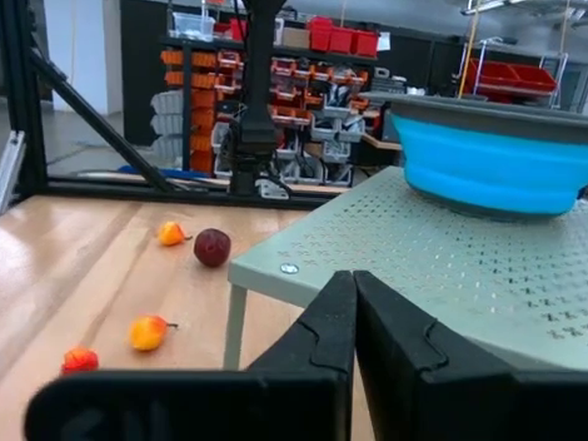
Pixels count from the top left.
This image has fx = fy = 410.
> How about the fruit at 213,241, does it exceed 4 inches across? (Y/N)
N
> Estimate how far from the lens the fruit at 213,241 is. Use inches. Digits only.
19.6
